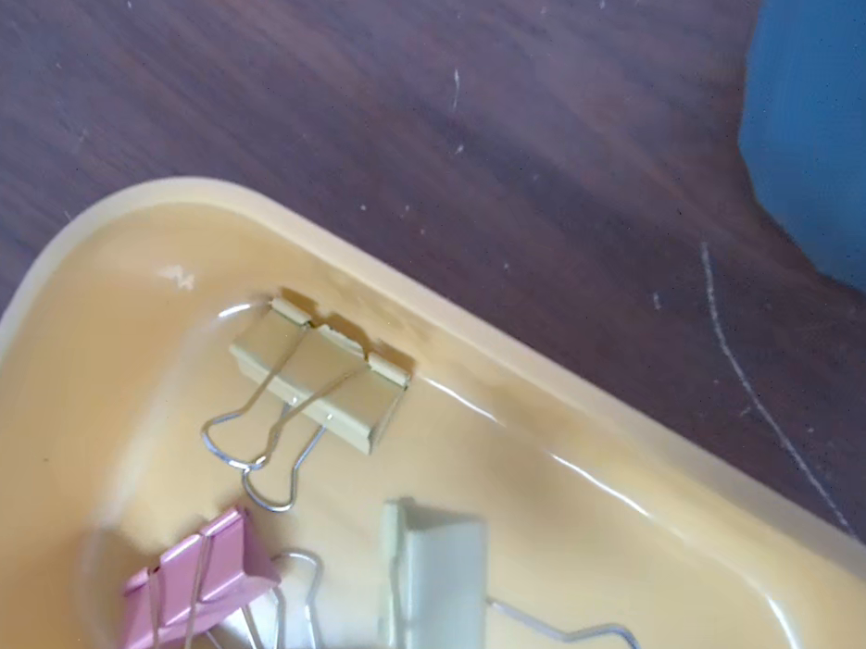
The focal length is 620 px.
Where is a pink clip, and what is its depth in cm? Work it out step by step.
Pixel: (243, 576)
Edges: (125, 628), (258, 545)
Apparent span = sqrt((258 - 125)**2 + (628 - 545)**2) = 157 px
Actual span ~ 5.1 cm
Depth = focal length * actual span / apparent span = 620 * 5.1 / 157 = 20.1 cm
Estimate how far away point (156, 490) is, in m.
0.215
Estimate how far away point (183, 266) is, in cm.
18.5
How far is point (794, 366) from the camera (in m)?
0.187
